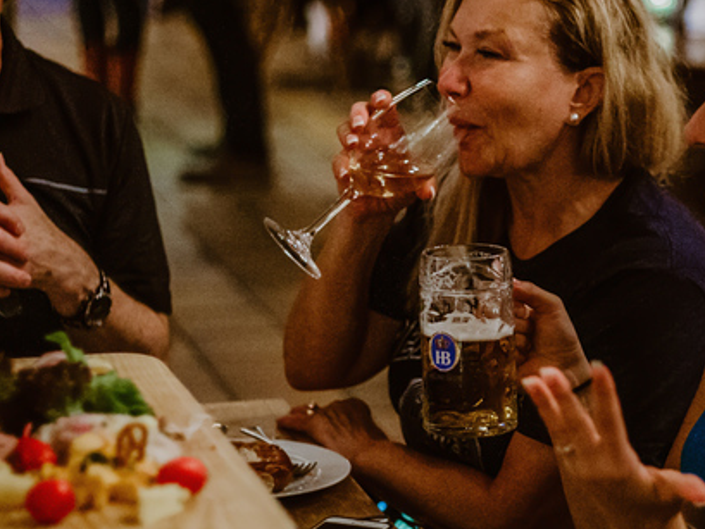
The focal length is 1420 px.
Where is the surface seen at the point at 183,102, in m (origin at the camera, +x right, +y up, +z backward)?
(-0.93, 0.89, -7.77)

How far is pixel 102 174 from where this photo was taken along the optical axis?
2.41 metres

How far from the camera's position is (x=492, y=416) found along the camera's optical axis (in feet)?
5.48

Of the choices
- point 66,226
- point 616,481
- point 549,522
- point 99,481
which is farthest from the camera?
point 66,226

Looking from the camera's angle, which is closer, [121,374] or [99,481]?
[99,481]

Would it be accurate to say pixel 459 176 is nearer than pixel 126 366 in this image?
No

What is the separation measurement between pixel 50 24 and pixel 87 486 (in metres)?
9.05

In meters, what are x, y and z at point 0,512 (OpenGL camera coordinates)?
(-0.27, -0.19, -1.08)

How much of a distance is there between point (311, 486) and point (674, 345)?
22.6 inches

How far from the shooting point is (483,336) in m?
1.64

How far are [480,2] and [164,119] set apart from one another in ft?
17.6

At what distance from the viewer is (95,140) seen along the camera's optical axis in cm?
242

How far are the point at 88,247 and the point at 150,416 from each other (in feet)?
4.02

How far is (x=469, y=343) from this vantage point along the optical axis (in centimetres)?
165

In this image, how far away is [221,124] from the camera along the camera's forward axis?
23.6 ft

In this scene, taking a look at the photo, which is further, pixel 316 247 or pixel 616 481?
pixel 316 247

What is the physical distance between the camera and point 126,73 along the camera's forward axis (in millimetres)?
6532

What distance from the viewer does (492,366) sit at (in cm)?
166

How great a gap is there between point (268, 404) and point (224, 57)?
4.00 meters

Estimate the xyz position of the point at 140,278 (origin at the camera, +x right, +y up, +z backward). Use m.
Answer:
(-0.36, -0.02, -2.42)

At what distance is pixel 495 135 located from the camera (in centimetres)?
210

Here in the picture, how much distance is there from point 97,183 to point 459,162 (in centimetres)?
64

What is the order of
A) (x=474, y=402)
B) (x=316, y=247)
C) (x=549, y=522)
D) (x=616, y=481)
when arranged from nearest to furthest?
(x=616, y=481) < (x=474, y=402) < (x=549, y=522) < (x=316, y=247)
